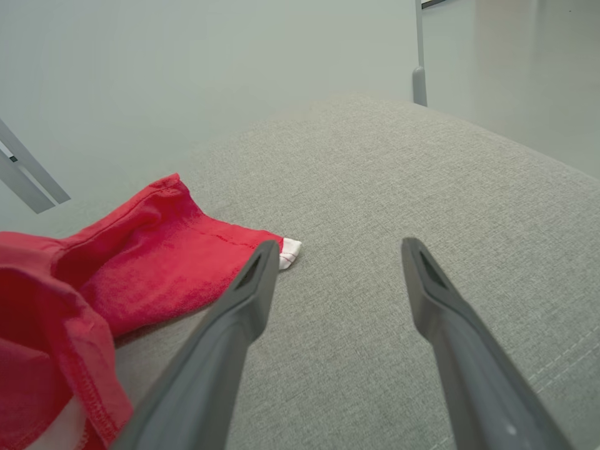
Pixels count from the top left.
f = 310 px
### Estimate how far the point at (112, 162) lies from the point at (201, 355) in the physical scene. I need it in centimetres.
Around 79.0 centimeters

### Estimate how far the point at (81, 60) lies from the cushion at (428, 174) in the physical scene. I need it in centimetres.
Around 69.4 centimeters

### Estimate how far the point at (588, 364) lies from the point at (234, 81) in the physical scene. I need it in centimetres.
Around 77.2 centimeters

### Estimate how far the point at (276, 86) lies from the point at (35, 29) in the physical scene. I need it in centimetres.
Around 46.5 centimeters

